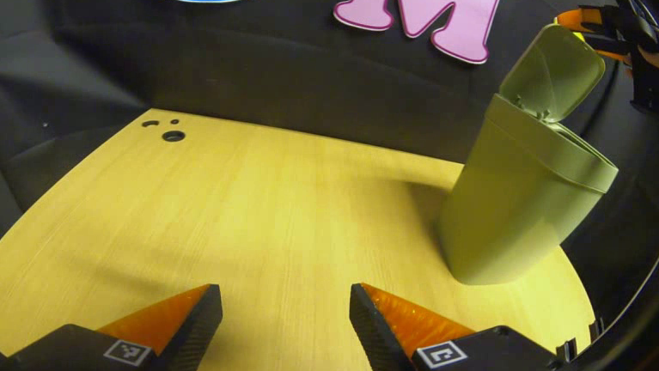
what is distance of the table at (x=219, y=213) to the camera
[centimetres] Approximately 39.8cm.
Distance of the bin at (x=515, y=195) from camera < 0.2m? no
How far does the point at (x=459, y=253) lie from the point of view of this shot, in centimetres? The camera is 40.5cm from the point at (x=459, y=253).
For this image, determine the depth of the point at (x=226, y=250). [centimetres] The point at (x=226, y=250) sits about 34.6cm away.
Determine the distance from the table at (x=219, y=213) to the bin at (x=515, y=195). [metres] Best guess: 0.429m.
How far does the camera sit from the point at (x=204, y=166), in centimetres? The camera is 48.6cm from the point at (x=204, y=166).
